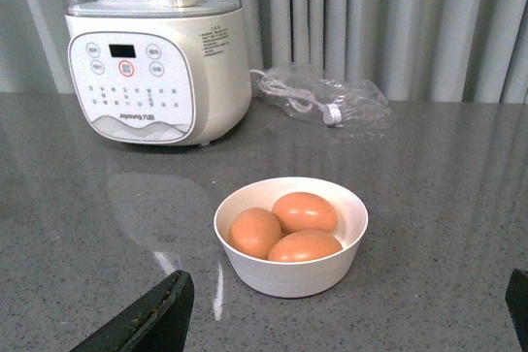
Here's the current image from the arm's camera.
To center on the round white bowl at <277, 279>, the arm must translate left.
The fingertips would come level with the round white bowl at <277, 279> after a forward move of 12.6 centimetres.
